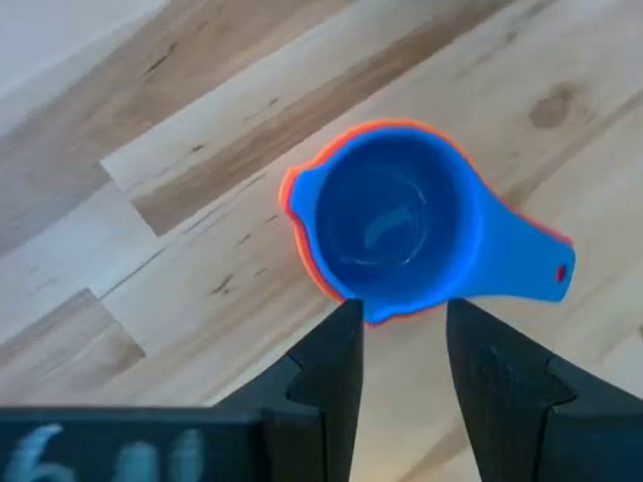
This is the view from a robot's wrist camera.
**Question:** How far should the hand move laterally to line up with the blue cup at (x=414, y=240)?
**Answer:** right by 1 cm

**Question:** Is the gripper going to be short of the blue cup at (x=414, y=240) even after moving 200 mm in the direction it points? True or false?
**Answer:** false

